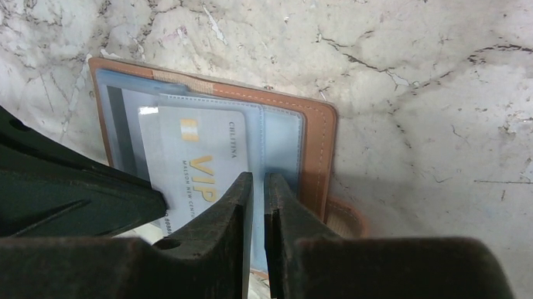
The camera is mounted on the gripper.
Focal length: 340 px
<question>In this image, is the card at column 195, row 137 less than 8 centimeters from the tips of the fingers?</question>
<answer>yes</answer>
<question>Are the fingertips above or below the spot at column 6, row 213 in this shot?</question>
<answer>above</answer>
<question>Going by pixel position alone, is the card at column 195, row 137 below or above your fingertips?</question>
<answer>above</answer>
